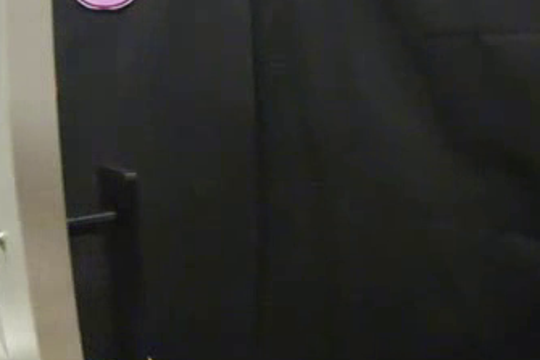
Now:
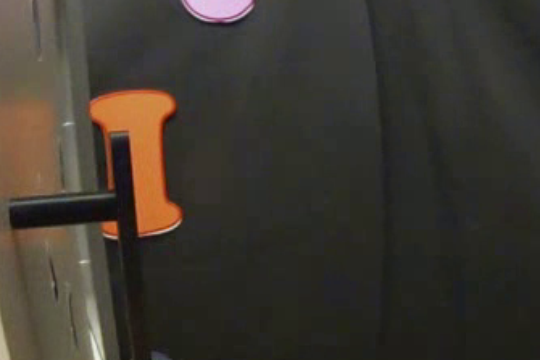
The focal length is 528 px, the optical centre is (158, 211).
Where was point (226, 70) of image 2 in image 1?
[108, 56]
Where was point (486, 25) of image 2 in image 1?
[364, 21]
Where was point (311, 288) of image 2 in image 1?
[186, 266]
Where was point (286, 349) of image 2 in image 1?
[161, 323]
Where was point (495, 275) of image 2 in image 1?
[363, 255]
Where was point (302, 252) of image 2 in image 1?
[176, 232]
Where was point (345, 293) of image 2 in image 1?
[219, 270]
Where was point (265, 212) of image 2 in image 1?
[140, 194]
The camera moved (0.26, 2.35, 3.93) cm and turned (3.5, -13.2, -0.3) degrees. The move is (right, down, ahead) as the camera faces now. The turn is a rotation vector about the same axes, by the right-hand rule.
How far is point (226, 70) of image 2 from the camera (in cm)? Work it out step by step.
In image 1: (108, 56)
Lens distortion: too large to triangulate
Depth: about 95.9 cm
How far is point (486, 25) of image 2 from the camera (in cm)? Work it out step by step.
In image 1: (364, 21)
Lens distortion: too large to triangulate
Depth: about 72.9 cm
